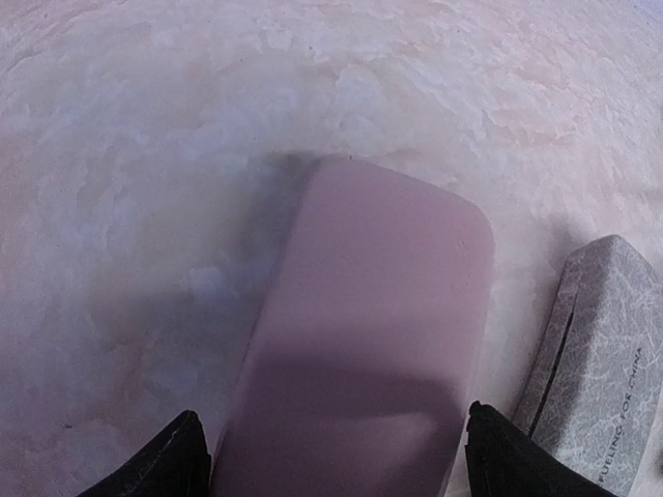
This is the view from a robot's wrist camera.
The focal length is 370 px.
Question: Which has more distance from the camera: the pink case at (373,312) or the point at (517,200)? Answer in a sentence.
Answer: I think the point at (517,200).

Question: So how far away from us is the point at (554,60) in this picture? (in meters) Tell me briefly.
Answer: Maybe 0.215 meters.

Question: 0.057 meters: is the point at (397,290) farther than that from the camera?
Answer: yes

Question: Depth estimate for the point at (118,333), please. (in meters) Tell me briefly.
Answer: Somewhere near 0.117 meters.

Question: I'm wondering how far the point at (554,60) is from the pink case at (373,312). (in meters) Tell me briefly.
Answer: Best guess: 0.252 meters.

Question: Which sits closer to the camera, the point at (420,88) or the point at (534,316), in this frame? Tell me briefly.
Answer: The point at (534,316).

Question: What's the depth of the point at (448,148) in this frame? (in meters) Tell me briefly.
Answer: Approximately 0.166 meters.

